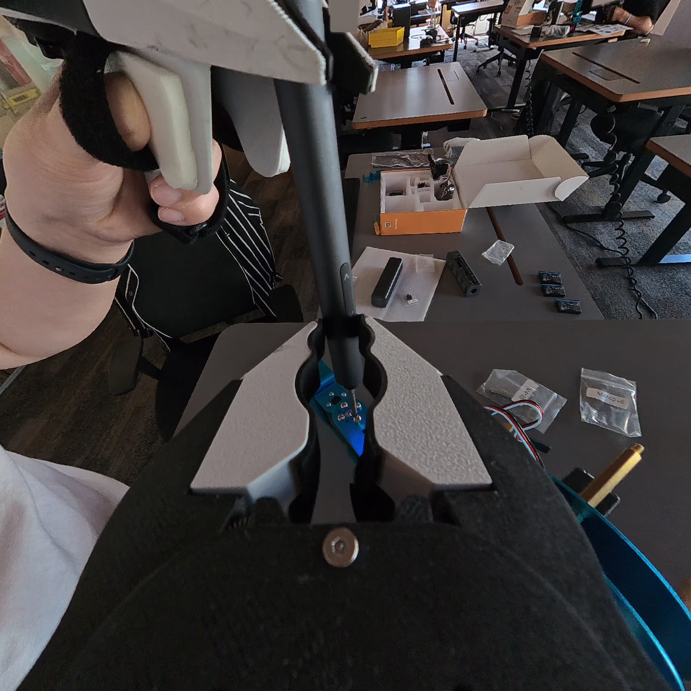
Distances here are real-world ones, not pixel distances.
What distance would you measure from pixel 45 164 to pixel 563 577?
21.4 cm

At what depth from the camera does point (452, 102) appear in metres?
1.76

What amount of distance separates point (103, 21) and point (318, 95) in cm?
5.6

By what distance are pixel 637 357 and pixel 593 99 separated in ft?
8.05

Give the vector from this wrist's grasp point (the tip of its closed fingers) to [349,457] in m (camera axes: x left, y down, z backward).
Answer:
(-0.005, 0.111, -0.100)

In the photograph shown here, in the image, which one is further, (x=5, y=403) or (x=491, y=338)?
(x=5, y=403)

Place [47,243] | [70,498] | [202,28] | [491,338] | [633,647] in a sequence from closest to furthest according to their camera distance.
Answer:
1. [633,647]
2. [202,28]
3. [47,243]
4. [70,498]
5. [491,338]

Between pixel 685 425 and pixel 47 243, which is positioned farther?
pixel 685 425

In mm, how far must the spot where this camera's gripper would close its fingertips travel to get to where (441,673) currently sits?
129

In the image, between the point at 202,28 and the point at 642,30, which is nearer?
the point at 202,28

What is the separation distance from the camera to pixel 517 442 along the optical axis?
0.07m

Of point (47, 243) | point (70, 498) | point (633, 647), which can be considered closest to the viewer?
point (633, 647)

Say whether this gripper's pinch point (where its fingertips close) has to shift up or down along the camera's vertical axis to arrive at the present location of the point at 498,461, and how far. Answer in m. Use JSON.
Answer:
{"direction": "down", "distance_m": 0.041}

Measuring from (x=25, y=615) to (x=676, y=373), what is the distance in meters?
0.52

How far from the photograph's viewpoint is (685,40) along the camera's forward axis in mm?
3105

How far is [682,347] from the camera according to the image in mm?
280

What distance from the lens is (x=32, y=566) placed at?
184 millimetres

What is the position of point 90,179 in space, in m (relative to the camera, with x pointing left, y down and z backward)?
(0.115, -0.075, -0.131)

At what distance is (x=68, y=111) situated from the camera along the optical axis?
9.5 cm

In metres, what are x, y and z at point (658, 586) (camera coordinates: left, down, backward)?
(-0.111, 0.086, -0.103)

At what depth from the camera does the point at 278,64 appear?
0.07 metres

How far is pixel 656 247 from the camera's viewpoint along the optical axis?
170.1cm

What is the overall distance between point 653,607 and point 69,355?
259.3 cm

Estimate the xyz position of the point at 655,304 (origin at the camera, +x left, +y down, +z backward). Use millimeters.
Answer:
(-1721, -227, -1609)

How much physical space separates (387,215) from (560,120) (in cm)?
366.4

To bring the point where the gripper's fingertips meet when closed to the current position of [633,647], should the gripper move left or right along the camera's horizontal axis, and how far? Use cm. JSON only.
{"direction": "right", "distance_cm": 4.4}

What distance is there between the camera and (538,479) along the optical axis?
6.5 centimetres
